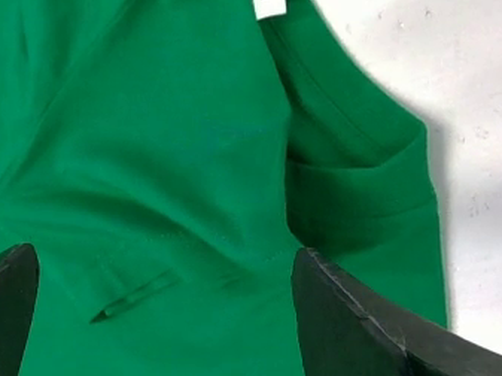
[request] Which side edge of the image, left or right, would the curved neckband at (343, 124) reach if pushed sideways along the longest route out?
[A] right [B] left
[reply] B
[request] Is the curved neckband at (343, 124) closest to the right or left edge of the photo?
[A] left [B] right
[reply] B
